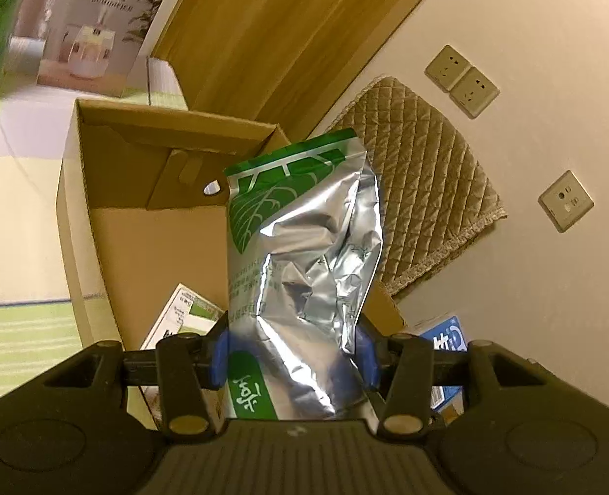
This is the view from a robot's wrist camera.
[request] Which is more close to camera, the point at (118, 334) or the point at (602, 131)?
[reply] the point at (118, 334)
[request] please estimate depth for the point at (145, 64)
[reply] 0.531 metres
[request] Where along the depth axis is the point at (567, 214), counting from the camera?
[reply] 0.560 metres
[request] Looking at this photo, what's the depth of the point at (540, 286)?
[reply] 0.610 metres
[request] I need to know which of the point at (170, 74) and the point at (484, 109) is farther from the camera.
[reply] the point at (484, 109)
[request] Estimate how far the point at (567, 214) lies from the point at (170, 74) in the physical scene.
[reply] 0.767 metres
